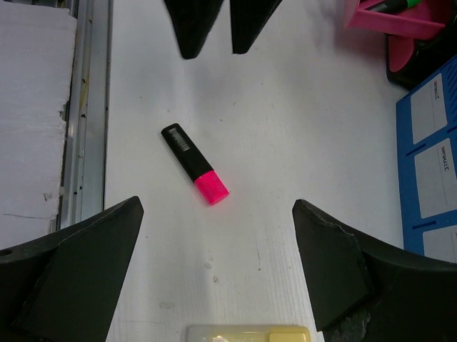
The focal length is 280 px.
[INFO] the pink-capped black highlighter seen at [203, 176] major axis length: 0.105 m
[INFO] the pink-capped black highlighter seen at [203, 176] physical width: 0.026 m
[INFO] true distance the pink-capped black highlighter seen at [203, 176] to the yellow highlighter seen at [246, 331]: 0.159 m
